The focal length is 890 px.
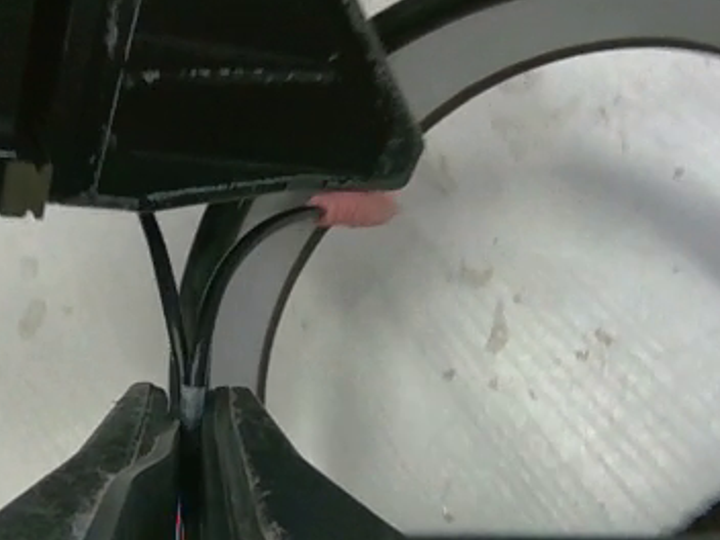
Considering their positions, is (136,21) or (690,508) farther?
(690,508)

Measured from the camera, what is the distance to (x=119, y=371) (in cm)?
24.5

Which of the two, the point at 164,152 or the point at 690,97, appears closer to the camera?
the point at 164,152

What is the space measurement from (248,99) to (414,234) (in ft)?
0.308

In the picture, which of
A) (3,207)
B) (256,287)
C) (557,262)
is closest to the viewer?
(3,207)

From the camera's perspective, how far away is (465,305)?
0.767 ft

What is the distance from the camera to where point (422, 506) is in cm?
22.1

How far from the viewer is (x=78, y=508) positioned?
0.085 metres

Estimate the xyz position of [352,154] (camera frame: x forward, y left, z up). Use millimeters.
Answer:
(180, 2, 23)

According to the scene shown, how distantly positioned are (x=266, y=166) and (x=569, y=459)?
10.5 centimetres

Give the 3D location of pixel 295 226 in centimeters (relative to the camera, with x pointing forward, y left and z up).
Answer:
(20.0, 1.5, 1.0)

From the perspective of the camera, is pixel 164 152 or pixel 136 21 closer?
pixel 136 21

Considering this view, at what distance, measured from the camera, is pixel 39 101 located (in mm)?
126

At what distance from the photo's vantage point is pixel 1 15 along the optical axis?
11.0 cm

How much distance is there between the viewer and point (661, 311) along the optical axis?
0.225 meters

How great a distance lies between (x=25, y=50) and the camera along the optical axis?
0.372 ft

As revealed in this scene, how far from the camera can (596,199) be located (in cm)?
23.7

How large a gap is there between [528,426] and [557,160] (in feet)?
0.227

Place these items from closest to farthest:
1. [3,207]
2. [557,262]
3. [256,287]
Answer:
[3,207]
[256,287]
[557,262]

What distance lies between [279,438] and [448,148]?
0.150m

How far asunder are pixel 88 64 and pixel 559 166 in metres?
0.145

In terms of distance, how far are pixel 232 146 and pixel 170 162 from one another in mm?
13

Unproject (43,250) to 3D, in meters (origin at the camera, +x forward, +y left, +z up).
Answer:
(0.262, 0.097, 0.006)
